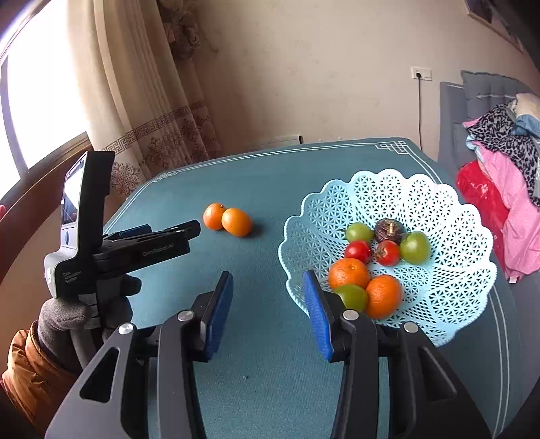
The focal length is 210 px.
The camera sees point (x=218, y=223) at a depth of 12 inches.
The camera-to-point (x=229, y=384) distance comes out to 6 inches.
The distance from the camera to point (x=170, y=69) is 31 inches.
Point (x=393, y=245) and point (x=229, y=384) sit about 8 inches from each other.
